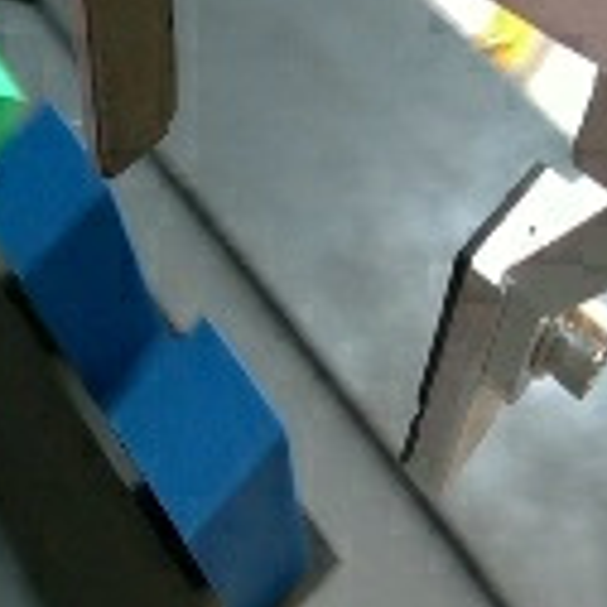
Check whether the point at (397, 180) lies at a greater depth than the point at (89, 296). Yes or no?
Yes.

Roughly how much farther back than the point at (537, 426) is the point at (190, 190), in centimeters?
6.4cm.

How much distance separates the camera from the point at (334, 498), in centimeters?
35.9cm.

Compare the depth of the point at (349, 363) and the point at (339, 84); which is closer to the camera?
The point at (349, 363).

